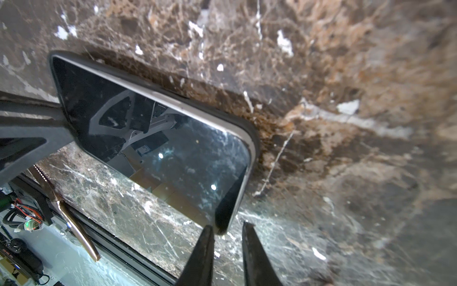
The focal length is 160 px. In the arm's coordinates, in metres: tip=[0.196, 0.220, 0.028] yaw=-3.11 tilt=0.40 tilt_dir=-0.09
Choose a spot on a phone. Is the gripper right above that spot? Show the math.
Phone: at (183, 148)
Where the gripper would land: (230, 224)
Error right in the picture ≈ -0.029 m
Error up in the picture ≈ 0.045 m
Picture right, in the arm's axes = (cos(yaw), sin(yaw)) = (cos(-3.11), sin(-3.11)) = (-1.000, -0.032)
Picture up, in the arm's axes = (-sin(yaw), cos(yaw)) = (0.032, -1.000)
Move = error right * picture right + error up * picture up = -0.029 * (-1.000, -0.032) + 0.045 * (0.032, -1.000) = (0.030, -0.044) m
Target = tip + move = (0.196, 0.220) + (0.030, -0.044) = (0.226, 0.176) m
Distance to move = sqrt(0.030^2 + (-0.044)^2) = 0.053 m
Lined up (within 0.02 m)? 0.053 >= 0.02, so no
